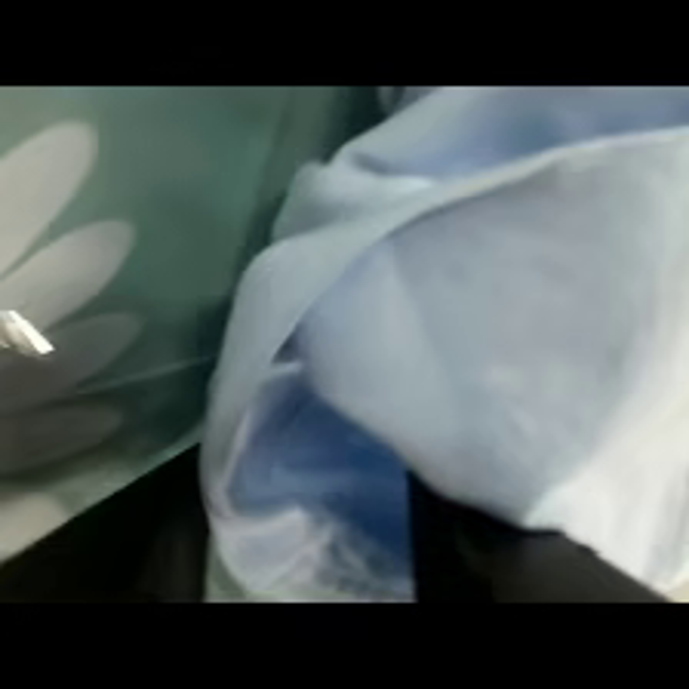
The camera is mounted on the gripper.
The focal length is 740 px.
[request] Compute the depth of the spot at pixel <23, 330> in camera coordinates.
[reply] 128 mm.
[request] Estimate depth: the spot at pixel <195, 146>.
[reply] 135 mm.
[request] What's the range from the camera to the spot at pixel <213, 235>?
[reply] 151 mm.
[request] From the camera's point of view, is the spot at pixel <170, 447> or the spot at pixel <207, 235> farther away?
[reply] The spot at pixel <170, 447>.
[request] closer one? the spot at pixel <164, 136> / the spot at pixel <170, 410>
[reply] The spot at pixel <164, 136>.
